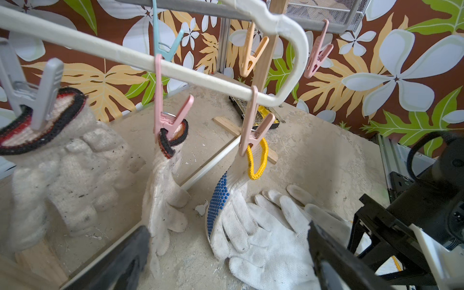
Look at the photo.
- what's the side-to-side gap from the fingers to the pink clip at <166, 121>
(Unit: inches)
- 2.4 in left
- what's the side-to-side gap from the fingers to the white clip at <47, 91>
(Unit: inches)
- 5.0 in left
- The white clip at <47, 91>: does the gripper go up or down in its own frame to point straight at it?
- up
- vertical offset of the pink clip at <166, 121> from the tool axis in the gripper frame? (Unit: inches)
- 1.4 in up
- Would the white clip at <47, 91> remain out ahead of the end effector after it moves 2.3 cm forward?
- yep
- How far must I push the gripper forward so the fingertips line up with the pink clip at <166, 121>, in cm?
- 8.3 cm
